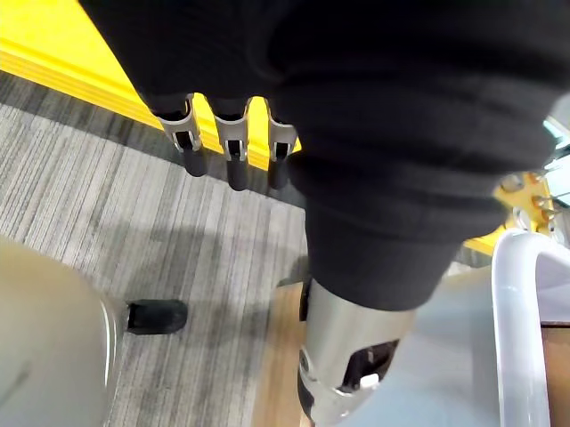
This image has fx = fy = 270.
<question>how far is the point at column 251, row 322 from the point at column 332, row 298 in real life
Answer in centimeters. No need to be exact. Answer in a sentence.</question>
<answer>It comes to 56cm.</answer>
<question>Say the depth of the point at column 179, row 221. Answer in centimeters. No need to be exact. Tell me briefly.</question>
<answer>60cm or so.</answer>
<question>How far do you reckon the point at column 484, row 187 is from the point at column 121, row 295? Answer in centimeters. No need to be exact. Tell me briefly.</question>
<answer>Roughly 61cm.</answer>
<question>Which is closer to the camera if you compare the point at column 251, row 322 and the point at column 332, row 298? Answer in a sentence.</question>
<answer>Pretty sure it's the point at column 332, row 298.</answer>
